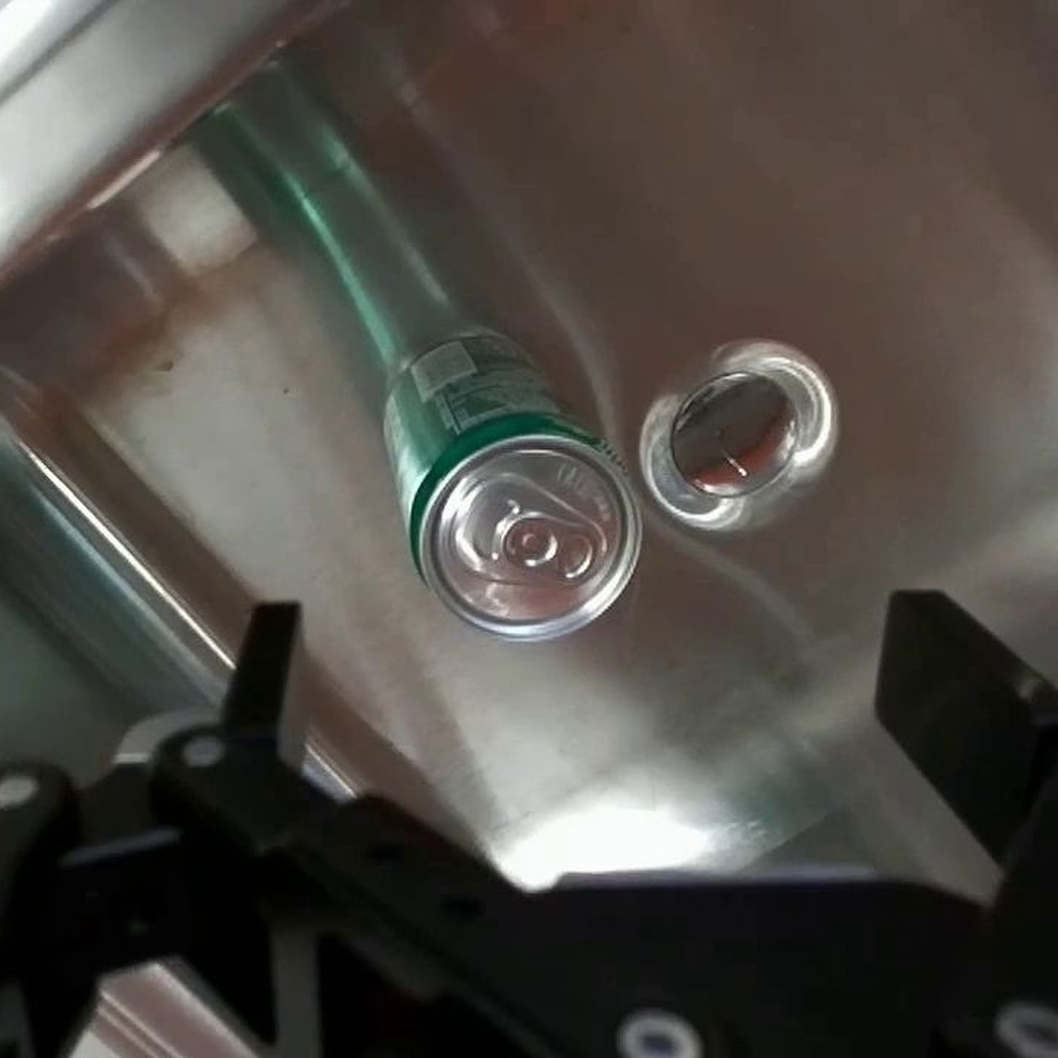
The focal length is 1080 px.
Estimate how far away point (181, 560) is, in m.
0.341
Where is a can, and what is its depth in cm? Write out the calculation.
Pixel: (507, 472)
Opposite edges: (416, 566), (579, 422)
Size in pixels = √((579 − 416)² + (566 − 422)²) = 217 px
Real size ≈ 5.1 cm
Depth = focal length × real size / size in pixels = 1080 × 5.1 / 217 = 25.4 cm
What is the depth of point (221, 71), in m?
0.200
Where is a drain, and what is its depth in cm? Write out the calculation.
Pixel: (742, 423)
Opposite edges: (657, 501), (823, 376)
Size in pixels = √((823 − 657)² + (501 − 376)²) = 208 px
Real size ≈ 6.5 cm
Depth = focal length × real size / size in pixels = 1080 × 6.5 / 208 = 33.8 cm
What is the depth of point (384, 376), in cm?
33.8
